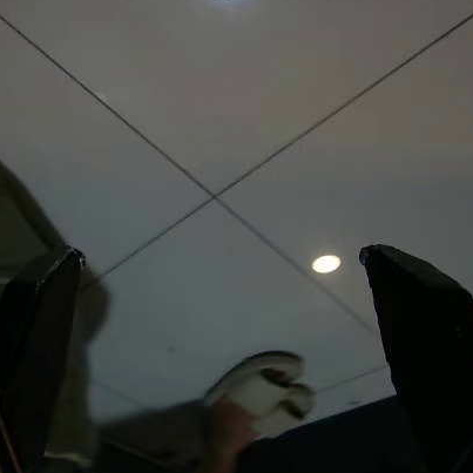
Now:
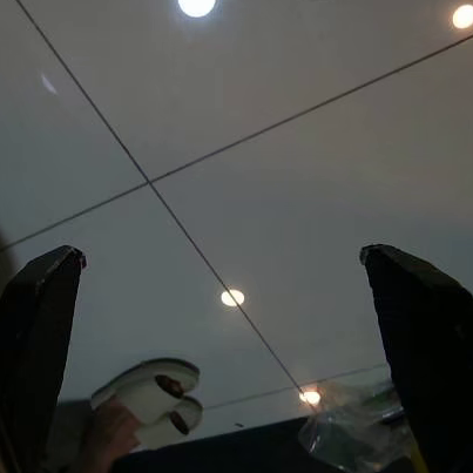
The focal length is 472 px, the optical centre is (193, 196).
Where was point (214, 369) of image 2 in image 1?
[316, 354]
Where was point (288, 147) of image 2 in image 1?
[345, 135]
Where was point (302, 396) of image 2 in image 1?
hidden
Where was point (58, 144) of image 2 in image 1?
[123, 181]
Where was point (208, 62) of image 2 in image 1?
[246, 75]
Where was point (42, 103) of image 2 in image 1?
[101, 148]
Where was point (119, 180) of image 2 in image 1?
[186, 200]
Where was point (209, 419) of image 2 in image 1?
[323, 401]
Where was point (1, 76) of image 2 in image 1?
[59, 133]
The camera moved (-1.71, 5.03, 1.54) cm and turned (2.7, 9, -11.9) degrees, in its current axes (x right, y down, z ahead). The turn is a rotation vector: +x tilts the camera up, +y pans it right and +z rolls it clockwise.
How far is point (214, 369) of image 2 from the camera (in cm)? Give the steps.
Match in image 1: (316, 354)
Lens distortion: small
Without the rotation = (316, 354) rotated by (-2.7, -9, 11.9) degrees = (204, 390)
Parallax in y = 390 − 369 = 21 px
Pixels from centre = 390 − 196 = 194 px
Depth = (focal length × move down − pixels from centre × move ahead) / parallax = (472 × 5.03 − 194 × 1.54) / 21 = (2374.16 − 298.76) / 21 = 2075.4 / 21 = 98.8 cm
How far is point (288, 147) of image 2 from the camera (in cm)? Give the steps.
Match in image 1: (345, 135)
Lens distortion: small
Without the rotation = (345, 135) rotated by (-2.7, -9, 11.9) degrees = (273, 183)
Parallax in y = 183 − 147 = 36 px
Pixels from centre = 183 − 196 = -13 px
Depth = (focal length × move down − pixels from centre × move ahead) / parallax = (472 × 5.03 − (-13) × 1.54) / 36 = (2374.16 − (-20.02)) / 36 = 2394.18 / 36 = 66.5 cm
